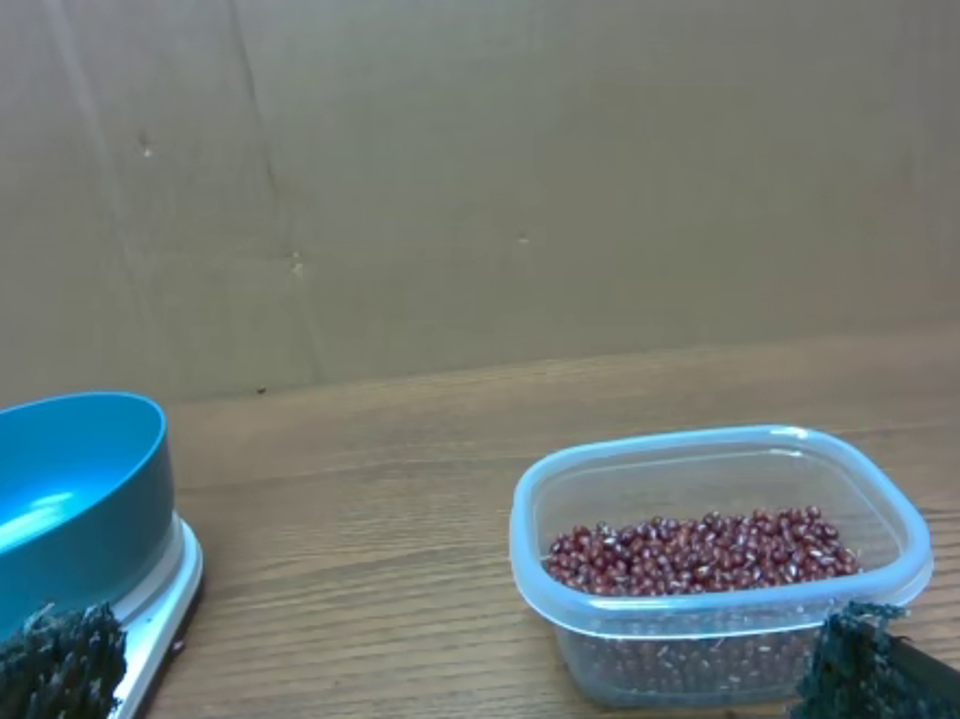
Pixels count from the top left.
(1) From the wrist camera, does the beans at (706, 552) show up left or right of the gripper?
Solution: right
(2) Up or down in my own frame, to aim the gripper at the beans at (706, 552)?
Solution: down
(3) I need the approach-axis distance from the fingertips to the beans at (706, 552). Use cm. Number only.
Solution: 18.5
